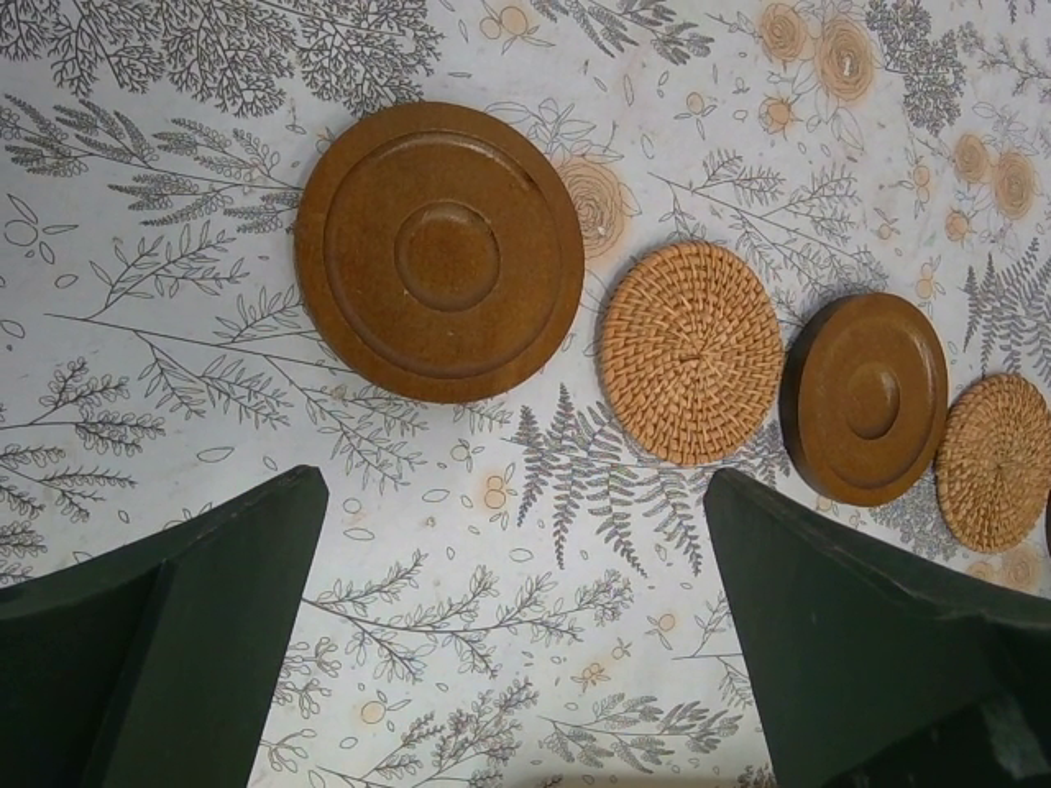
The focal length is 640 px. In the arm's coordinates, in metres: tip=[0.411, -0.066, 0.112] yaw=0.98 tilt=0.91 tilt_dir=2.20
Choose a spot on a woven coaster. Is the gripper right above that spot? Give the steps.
Woven coaster: at (692, 337)
Where the gripper would land: (410, 442)
Gap right in the image ≈ 0.124 m
Gap up in the image ≈ 0.042 m
Image right, in the arm's axes = (cos(yaw), sin(yaw)) = (cos(0.98), sin(0.98)) = (0.557, 0.830)
Image up, in the arm's axes = (-sin(yaw), cos(yaw)) = (-0.830, 0.557)
Move = gap right × image right + gap up × image up = 0.124 × (0.557, 0.830) + 0.042 × (-0.830, 0.557) = (0.034, 0.126) m
Goal = tip + move = (0.411, -0.066) + (0.034, 0.126) = (0.445, 0.060) m
Length of the move = √(0.034² + 0.126²) = 0.131 m
Lined up (within 0.02 m)? 0.131 ≥ 0.02, so no
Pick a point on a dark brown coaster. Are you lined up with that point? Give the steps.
Dark brown coaster: at (439, 247)
Where the gripper would land: (410, 442)
Gap right in the image ≈ 0.009 m
Gap up in the image ≈ 0.072 m
Image right, in the arm's axes = (cos(yaw), sin(yaw)) = (cos(0.98), sin(0.98)) = (0.557, 0.830)
Image up, in the arm's axes = (-sin(yaw), cos(yaw)) = (-0.830, 0.557)
Move = gap right × image right + gap up × image up = 0.009 × (0.557, 0.830) + 0.072 × (-0.830, 0.557) = (-0.055, 0.048) m
Goal = tip + move = (0.411, -0.066) + (-0.055, 0.048) = (0.356, -0.018) m
Length of the move = √((-0.055)² + 0.048²) = 0.073 m
Lined up (within 0.02 m)? 0.073 ≥ 0.02, so no
